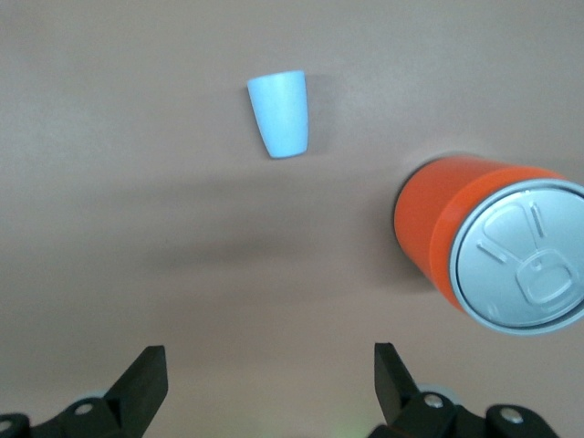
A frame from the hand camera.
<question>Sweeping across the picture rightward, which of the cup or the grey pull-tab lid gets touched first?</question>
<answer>The cup</answer>
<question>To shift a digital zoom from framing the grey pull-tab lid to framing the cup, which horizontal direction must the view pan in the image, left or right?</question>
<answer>Left</answer>
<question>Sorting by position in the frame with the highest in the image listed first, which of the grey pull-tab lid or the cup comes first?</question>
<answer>The cup</answer>
